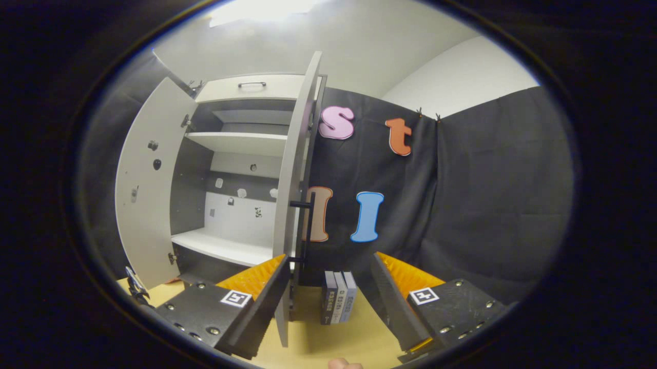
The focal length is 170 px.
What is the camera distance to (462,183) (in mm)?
657

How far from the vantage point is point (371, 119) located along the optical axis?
0.83m

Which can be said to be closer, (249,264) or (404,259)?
(249,264)

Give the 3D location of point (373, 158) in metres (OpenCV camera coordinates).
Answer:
(0.219, -0.171, 0.798)

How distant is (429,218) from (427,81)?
1.38 meters

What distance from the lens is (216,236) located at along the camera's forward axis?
575mm

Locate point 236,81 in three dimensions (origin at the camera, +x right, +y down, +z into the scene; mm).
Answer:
(-343, -444, 402)

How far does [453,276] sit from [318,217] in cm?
77.9

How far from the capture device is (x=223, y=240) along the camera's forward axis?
0.55 m

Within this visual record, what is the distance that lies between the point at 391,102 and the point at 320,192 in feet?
5.24

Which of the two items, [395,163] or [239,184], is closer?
[239,184]

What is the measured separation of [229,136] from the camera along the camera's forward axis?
431 mm

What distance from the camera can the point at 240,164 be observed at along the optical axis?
66.6 cm

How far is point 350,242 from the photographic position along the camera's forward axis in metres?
0.77

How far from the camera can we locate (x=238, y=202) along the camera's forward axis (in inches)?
25.84

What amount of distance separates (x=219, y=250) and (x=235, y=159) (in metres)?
0.46

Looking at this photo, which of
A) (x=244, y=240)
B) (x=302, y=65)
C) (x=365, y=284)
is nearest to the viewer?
(x=244, y=240)

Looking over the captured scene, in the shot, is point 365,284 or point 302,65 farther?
point 302,65

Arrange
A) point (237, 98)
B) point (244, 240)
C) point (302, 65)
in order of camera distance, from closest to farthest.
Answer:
point (237, 98) < point (244, 240) < point (302, 65)

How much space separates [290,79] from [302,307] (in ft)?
3.27

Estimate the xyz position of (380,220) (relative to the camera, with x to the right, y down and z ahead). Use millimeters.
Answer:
(257, 186, 801)

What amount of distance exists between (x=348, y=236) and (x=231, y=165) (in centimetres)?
68.3

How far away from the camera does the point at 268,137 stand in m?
0.43
